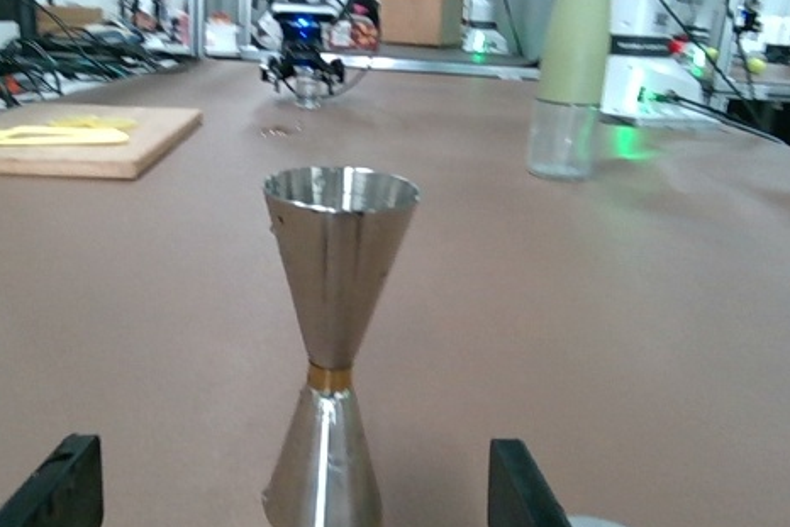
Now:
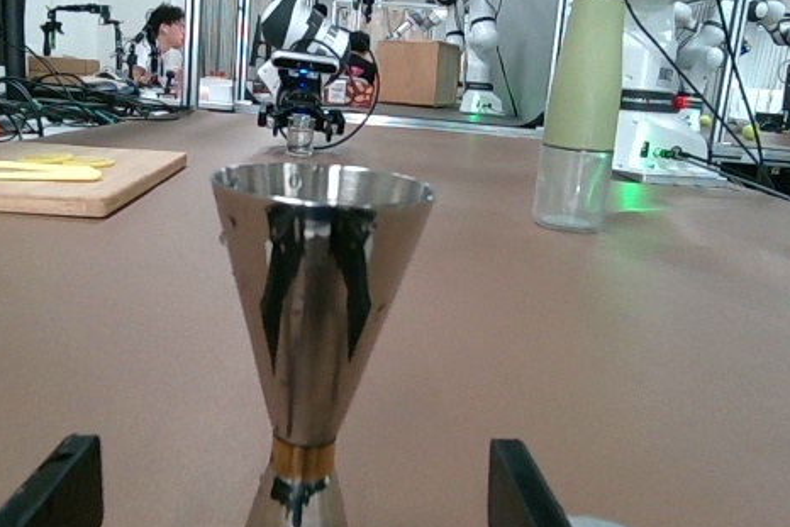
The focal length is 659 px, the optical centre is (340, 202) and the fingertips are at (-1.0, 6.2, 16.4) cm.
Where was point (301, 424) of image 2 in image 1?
[328, 354]
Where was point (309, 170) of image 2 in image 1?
[329, 172]
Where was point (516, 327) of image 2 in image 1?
[506, 273]
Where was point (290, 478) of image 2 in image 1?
[322, 390]
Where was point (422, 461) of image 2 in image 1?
[424, 384]
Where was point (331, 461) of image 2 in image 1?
[350, 379]
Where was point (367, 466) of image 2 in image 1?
[377, 384]
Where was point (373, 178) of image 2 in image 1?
[376, 179]
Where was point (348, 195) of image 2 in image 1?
[358, 198]
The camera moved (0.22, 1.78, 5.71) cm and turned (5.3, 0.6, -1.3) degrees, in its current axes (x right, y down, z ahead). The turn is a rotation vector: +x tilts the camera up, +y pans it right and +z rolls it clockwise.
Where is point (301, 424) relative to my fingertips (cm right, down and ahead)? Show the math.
Match in image 1: (328, 354)
Lens distortion: small, but there's too little parallax to triangulate reliably
Depth ≈ 14.3 cm
Right of the camera = (x - centre x) × depth / focal length = (301 - 340) × 14.3 / 659 = -0.8 cm
Down from the camera = (y - centre y) × depth / focal length = (424 - 202) × 14.3 / 659 = 4.8 cm
From the fingertips = (right, down, depth) - fingertips = (-0.8, 4.8, 14.3) - (-1.0, 6.2, 16.4) = (0.2, -1.4, -2.1) cm
Would closing now pinch that exact spot? maybe
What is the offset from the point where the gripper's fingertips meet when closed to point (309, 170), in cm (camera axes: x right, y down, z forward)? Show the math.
Match in image 1: (329, 172)
Lens distortion: small
Corrected for the turn = (329, 172) rotated by (-5.3, -0.6, 1.3) degrees = (322, 233)
Disparity in y = 233 - 170 = 63 px
Pixels from centre = 233 - 202 = 31 px
Depth = (focal length × move down - pixels from centre × move ahead) / disparity = (659 × 1.78 - 31 × 5.71) / 63 = (1173.02 - 177.01) / 63 = 996.01 / 63 = 15.8 cm
Right of the camera = (x - centre x) × depth / focal length = (309 - 340) × 15.8 / 659 = -0.7 cm
Down from the camera = (y - centre y) × depth / focal length = (170 - 202) × 15.8 / 659 = -0.8 cm
From the fingertips = (right, down, depth) - fingertips = (-0.7, -0.8, 15.8) - (-1.0, 6.2, 16.4) = (0.3, -7.0, -0.6) cm
Would closing now pinch that exact spot? no
